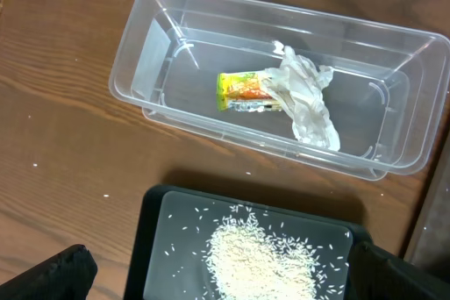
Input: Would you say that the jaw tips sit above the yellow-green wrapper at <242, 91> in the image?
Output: No.
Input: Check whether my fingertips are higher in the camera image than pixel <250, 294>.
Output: Yes.
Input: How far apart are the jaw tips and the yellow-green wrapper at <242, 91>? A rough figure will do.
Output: I estimate 29 cm.
